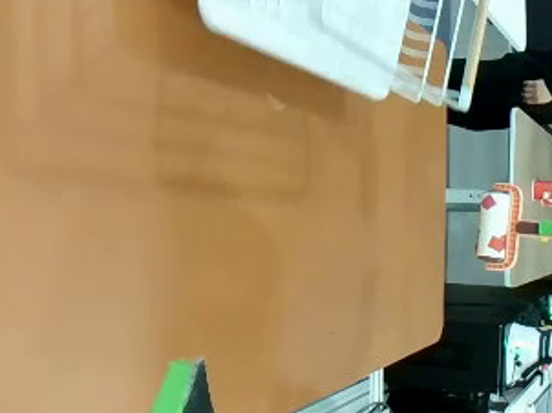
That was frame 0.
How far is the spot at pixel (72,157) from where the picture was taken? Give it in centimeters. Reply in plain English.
Along the camera's viewing axis, the spot at pixel (72,157) is 49.9cm out.
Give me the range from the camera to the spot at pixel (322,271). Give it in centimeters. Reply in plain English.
The estimated depth of the spot at pixel (322,271) from the camera is 84.3cm.
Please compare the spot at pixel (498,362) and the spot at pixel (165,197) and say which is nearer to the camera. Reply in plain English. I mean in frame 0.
In the depth comparison of the spot at pixel (498,362) and the spot at pixel (165,197), the closer one is the spot at pixel (165,197).
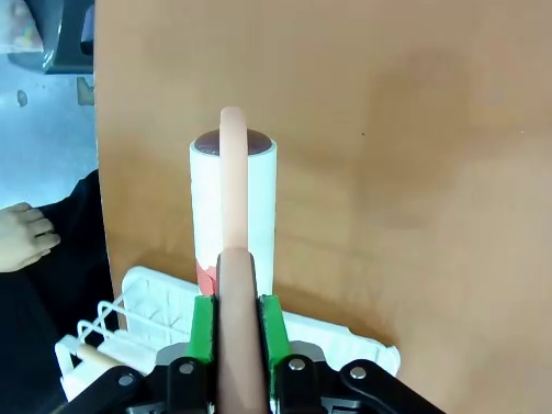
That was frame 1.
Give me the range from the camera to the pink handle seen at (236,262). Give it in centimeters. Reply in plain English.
The pink handle seen at (236,262) lies at roughly 15.3cm from the camera.
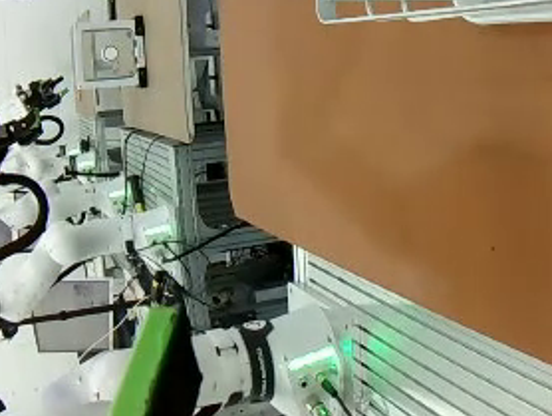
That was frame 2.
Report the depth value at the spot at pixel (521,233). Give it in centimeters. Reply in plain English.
The spot at pixel (521,233) lies at roughly 56.0cm from the camera.
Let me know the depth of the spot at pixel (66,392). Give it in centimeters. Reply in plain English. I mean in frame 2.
From the lens, the spot at pixel (66,392) is about 101.0cm away.
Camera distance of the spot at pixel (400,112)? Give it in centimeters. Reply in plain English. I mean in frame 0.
Along the camera's viewing axis, the spot at pixel (400,112) is 105.2cm out.
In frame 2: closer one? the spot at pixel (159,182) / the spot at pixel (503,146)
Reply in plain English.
Looking at the spot at pixel (159,182) and the spot at pixel (503,146), what sits nearer the lens is the spot at pixel (503,146).
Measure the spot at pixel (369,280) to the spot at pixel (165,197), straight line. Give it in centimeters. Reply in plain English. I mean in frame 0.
The estimated distance from the spot at pixel (165,197) to the spot at pixel (369,280) is 45.4cm.
